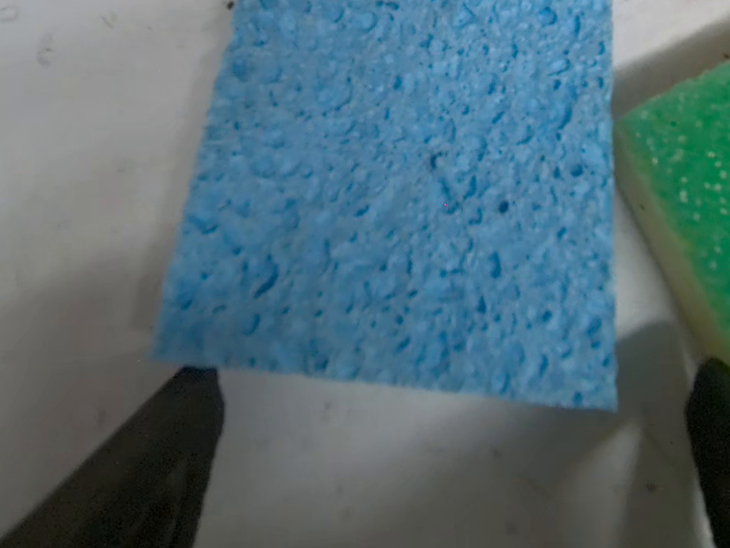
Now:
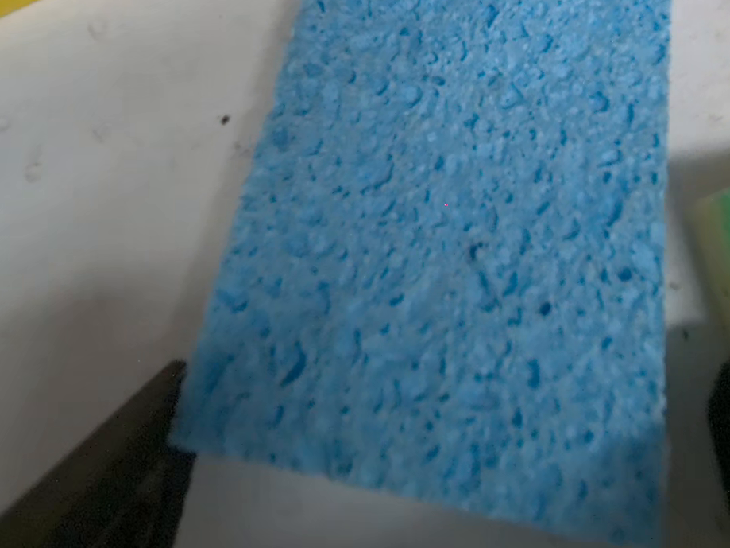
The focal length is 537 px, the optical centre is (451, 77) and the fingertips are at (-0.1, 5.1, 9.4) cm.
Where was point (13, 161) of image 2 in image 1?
[25, 47]
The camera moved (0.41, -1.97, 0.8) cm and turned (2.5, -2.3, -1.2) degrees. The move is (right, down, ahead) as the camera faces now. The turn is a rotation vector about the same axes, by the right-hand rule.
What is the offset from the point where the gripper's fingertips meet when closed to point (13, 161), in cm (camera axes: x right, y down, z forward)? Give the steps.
In image 1: (25, 47)
Lens distortion: small
Corrected for the turn = (25, 47) rotated by (-2.5, 2.3, 1.2) degrees = (60, 63)
Disparity in y = 63 - 161 = -98 px
Pixels from centre = 63 - 77 = -14 px
Depth = (focal length * move down - pixels from centre * move ahead) / disparity = (537 * (-1.97) - (-14) * 0.8) / (-98) = (-1057.89 - (-11.2)) / (-98) = -1046.69 / (-98) = 10.7 cm
Right of the camera = (x - centre x) * depth / focal length = (13 - 451) * 10.7 / 537 = -8.7 cm
Down from the camera = (y - centre y) * depth / focal length = (161 - 77) * 10.7 / 537 = 1.7 cm
From the fingertips = (right, down, depth) - fingertips = (-8.7, 1.7, 10.7) - (-0.1, 5.1, 9.4) = (-8.6, -3.4, 1.3) cm
Would closing now pinch that exact spot? no
